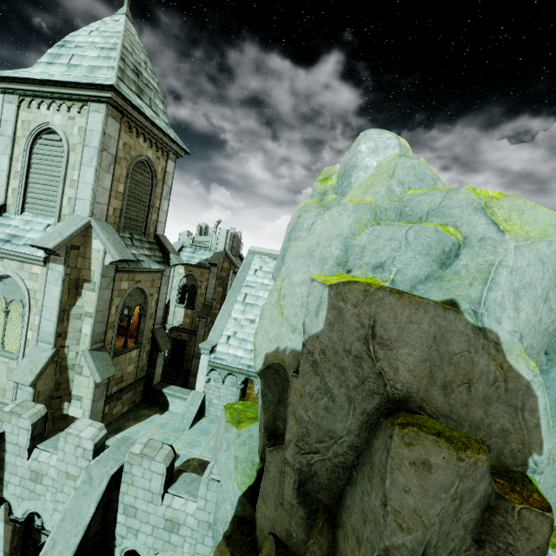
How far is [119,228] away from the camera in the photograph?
1221cm

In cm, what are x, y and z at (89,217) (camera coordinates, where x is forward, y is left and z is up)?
(1074, 730, 233)

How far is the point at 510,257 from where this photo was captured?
4008 mm

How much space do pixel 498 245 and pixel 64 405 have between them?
1458cm

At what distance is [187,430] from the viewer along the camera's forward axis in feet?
43.7

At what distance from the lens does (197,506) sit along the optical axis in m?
8.02

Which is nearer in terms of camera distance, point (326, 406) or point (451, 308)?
point (451, 308)

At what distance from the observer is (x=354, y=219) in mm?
5805

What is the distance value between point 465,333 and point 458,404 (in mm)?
972

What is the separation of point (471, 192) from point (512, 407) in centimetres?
333

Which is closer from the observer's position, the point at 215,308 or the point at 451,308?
the point at 451,308

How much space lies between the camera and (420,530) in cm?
298

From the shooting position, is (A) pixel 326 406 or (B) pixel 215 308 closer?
(A) pixel 326 406

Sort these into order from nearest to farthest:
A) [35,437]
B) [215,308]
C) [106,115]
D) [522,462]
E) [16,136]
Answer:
[522,462] → [35,437] → [106,115] → [16,136] → [215,308]

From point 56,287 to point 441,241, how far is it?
12257 mm

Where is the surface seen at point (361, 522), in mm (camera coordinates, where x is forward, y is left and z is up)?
(3660, -1104, -3220)

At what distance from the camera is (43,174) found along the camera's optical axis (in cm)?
1124

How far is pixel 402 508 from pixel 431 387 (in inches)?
58.0

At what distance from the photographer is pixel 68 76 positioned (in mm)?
10789

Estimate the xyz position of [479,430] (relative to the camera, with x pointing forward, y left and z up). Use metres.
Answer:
(3.76, -2.72, -2.06)

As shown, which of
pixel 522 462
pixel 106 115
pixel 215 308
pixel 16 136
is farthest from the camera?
pixel 215 308

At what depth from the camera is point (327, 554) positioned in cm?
438

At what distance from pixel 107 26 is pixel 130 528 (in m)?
19.5
